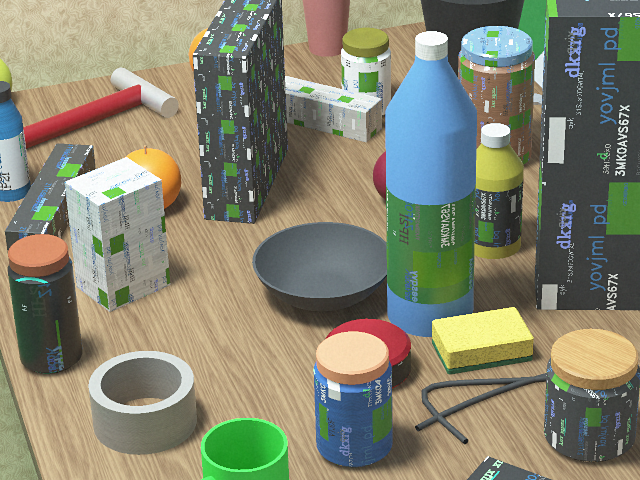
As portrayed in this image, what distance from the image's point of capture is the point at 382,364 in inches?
64.32

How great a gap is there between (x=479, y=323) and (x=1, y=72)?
75.9cm

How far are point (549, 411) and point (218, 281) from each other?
1.422 feet

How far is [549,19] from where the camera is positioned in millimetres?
1715

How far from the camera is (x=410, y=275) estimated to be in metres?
1.821

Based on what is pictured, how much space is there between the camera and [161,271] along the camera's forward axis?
6.332 ft

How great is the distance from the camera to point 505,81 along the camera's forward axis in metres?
2.059

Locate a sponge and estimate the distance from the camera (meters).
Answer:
[482,340], 1.796 meters

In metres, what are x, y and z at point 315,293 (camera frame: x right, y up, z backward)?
(-0.005, -0.056, -1.919)

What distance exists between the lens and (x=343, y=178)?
2.127 metres

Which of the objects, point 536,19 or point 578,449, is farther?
point 536,19

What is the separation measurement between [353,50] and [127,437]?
0.680m

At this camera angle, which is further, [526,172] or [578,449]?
[526,172]

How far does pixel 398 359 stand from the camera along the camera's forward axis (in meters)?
1.767

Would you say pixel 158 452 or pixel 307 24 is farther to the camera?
pixel 307 24

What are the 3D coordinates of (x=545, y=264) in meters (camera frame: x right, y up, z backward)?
(0.228, -0.025, -1.859)

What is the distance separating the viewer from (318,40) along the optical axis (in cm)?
238.3

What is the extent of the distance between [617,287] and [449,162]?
24.7 centimetres
